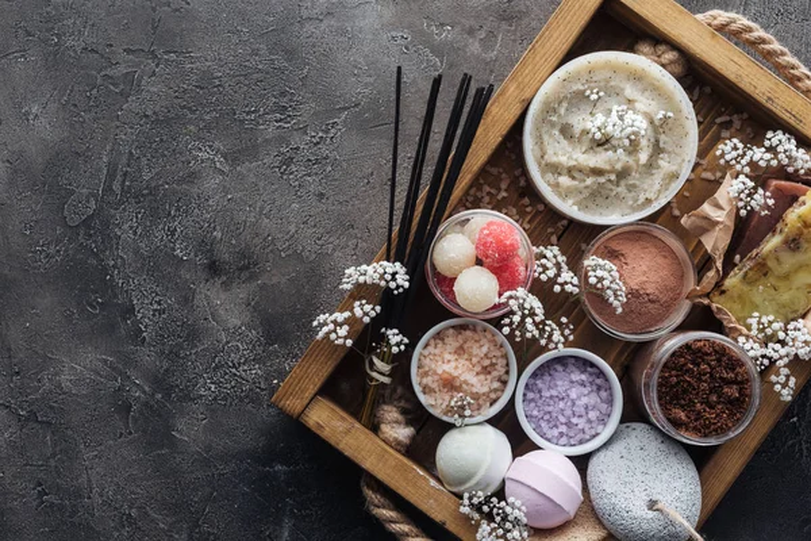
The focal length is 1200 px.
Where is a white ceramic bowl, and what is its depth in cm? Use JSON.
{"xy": [534, 114], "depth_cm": 87.7}
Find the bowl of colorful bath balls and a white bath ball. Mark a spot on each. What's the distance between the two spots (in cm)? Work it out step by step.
Bowl of colorful bath balls: pixel (479, 263), depth ≈ 86.1 cm
White bath ball: pixel (473, 459), depth ≈ 85.9 cm
Difference across the image ≈ 14.0 cm
Depth difference = 86.1 - 85.9 = 0.2 cm
Straight-line distance = sqrt(difference across the image^2 + depth difference^2) = sqrt(14.0^2 + 0.2^2) = 14.0 cm
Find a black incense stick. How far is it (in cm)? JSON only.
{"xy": [446, 191], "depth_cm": 83.9}
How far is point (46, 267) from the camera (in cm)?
95.1
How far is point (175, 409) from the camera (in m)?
0.946
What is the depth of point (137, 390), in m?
0.946
